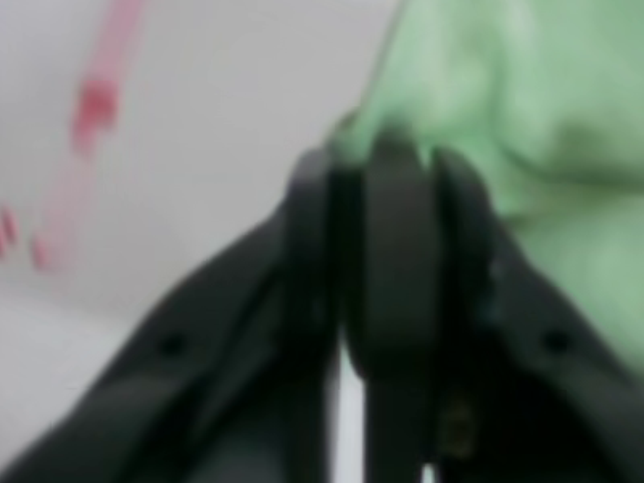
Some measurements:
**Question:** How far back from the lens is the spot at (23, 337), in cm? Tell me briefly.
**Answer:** Estimated at 19.3 cm.

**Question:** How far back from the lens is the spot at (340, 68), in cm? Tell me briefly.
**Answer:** Around 20.7 cm.

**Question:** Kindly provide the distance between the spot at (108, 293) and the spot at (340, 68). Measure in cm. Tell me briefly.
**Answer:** About 7.4 cm, straight-line.

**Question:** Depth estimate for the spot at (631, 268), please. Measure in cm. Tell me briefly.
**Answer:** 16.3 cm from the camera.

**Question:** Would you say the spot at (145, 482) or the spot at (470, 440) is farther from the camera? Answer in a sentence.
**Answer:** The more distant is the spot at (470, 440).

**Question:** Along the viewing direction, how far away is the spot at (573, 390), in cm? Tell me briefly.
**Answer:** About 7.7 cm.

